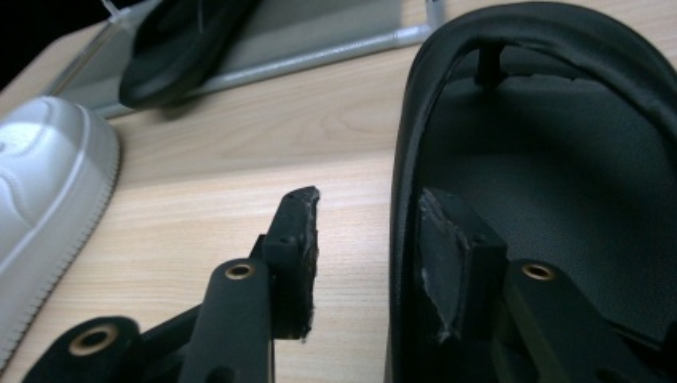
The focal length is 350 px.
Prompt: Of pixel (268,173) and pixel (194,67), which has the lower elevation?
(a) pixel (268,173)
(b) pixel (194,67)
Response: a

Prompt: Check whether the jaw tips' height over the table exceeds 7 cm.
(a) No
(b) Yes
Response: a

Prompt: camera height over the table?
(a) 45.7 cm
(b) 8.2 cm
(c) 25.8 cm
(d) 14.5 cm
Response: d

